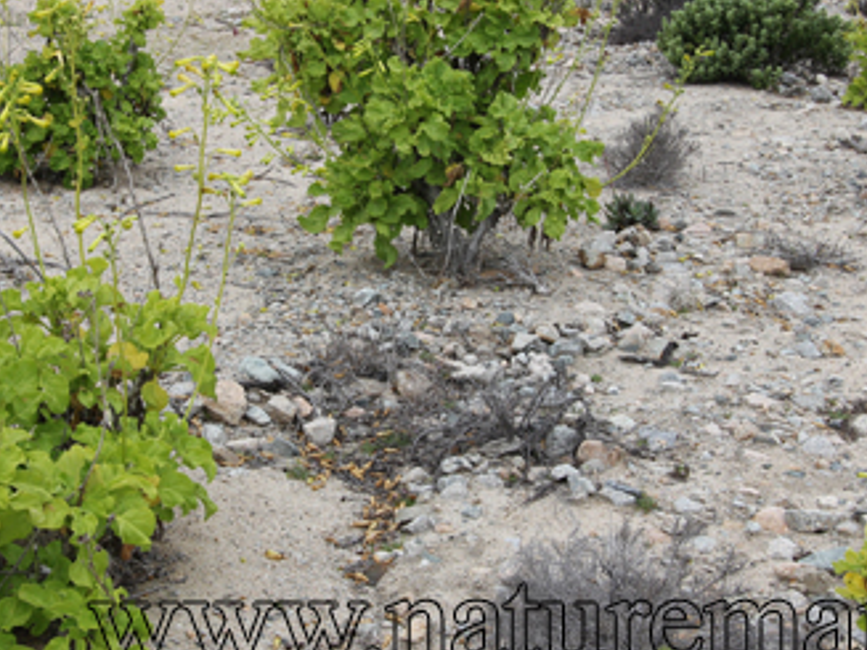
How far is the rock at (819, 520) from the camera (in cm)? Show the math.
Edge pixels: (785, 517), (844, 519)
Real span: about 15.8 cm
Apparent span = sqrt((844 - 785)^2 + (519 - 517)^2) = 59 px
Focal length: about 1000 px
Depth = focal length * real span / apparent span = 1000 * 15.8 / 59 = 267.8 cm
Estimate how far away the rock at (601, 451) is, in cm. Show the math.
Edge pixels: (576, 451), (627, 457)
Real span: about 15.1 cm
Apparent span = sqrt((627 - 576)^2 + (457 - 451)^2) = 51 px
Depth = focal length * real span / apparent span = 1000 * 15.1 / 51 = 296.1 cm
